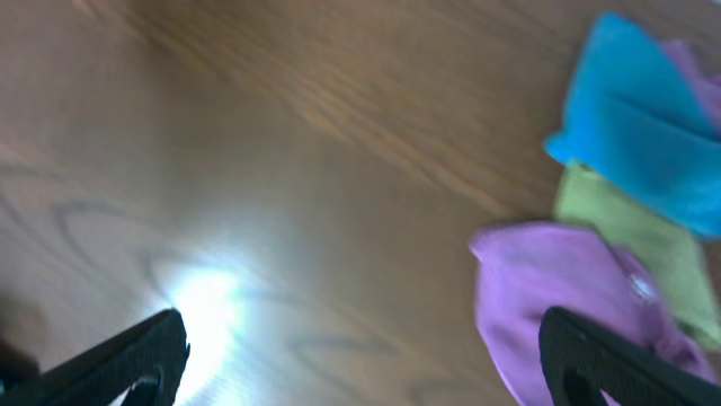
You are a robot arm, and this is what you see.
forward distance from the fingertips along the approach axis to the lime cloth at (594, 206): 0.279 meters
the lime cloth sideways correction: right by 0.250 meters
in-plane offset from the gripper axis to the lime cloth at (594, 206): right by 0.250 meters, down by 0.094 meters
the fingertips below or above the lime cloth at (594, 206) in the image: below
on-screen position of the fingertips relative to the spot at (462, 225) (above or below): below
